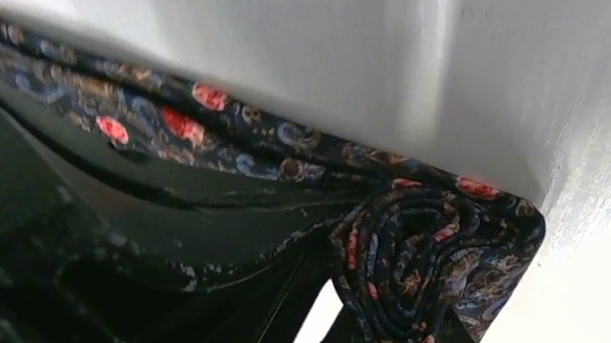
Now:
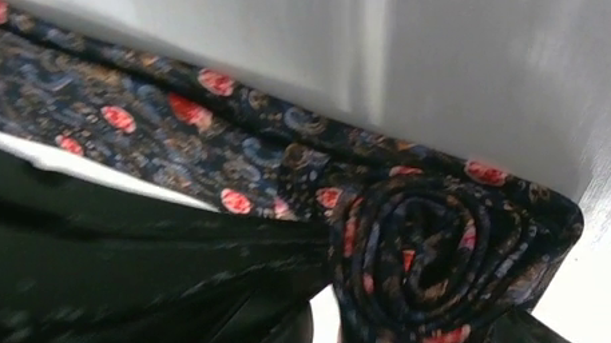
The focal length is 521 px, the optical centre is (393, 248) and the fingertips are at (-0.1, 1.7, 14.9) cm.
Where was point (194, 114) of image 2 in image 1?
[187, 128]
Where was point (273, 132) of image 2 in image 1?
[266, 146]
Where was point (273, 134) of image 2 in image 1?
[266, 148]
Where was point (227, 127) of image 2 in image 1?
[220, 143]
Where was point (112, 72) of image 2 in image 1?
[105, 85]
